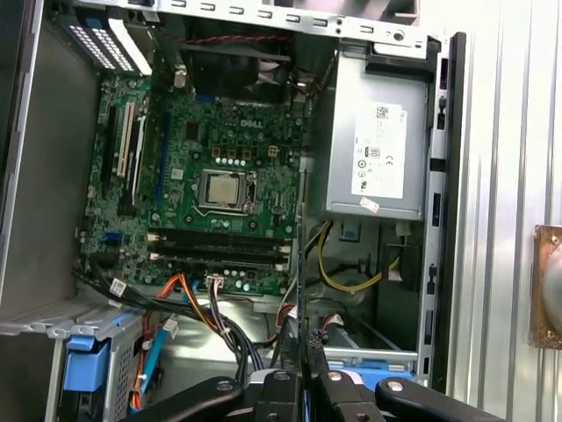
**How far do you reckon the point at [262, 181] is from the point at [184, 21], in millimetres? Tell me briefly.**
My estimate is 192 mm.

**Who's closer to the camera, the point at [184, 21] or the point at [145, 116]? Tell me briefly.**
The closer one is the point at [184, 21].

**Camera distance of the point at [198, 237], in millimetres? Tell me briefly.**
Close to 402 mm.

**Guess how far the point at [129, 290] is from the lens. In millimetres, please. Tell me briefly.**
Estimated at 329 mm.

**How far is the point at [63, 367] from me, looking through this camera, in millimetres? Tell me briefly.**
Roughly 261 mm from the viewpoint.

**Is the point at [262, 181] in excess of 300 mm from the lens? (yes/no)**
Yes.

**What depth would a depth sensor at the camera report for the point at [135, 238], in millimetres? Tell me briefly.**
Estimated at 402 mm.

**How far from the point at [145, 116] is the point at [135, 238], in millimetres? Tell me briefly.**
Around 141 mm.

